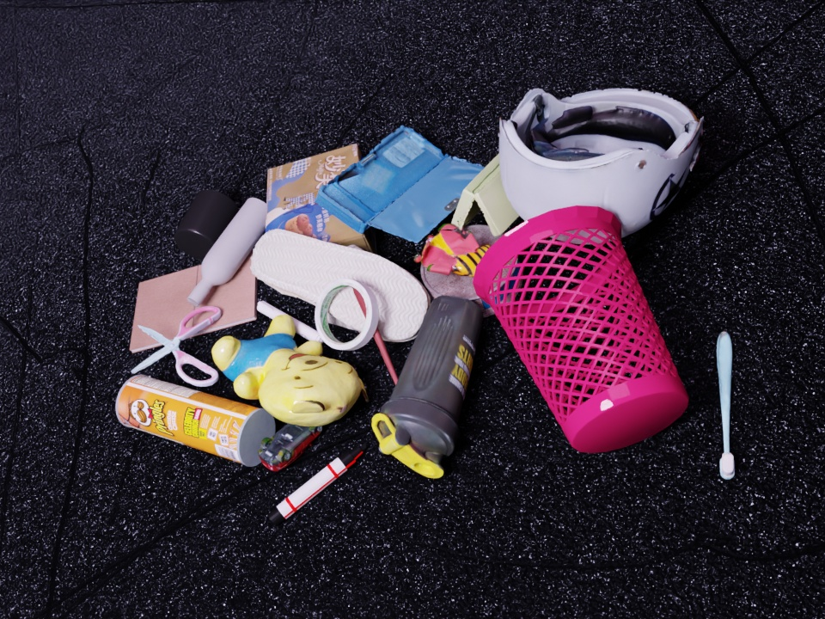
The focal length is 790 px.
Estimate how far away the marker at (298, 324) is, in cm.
113.0
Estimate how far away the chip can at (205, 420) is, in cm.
104.8
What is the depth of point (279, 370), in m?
0.970
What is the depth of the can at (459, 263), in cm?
105.8
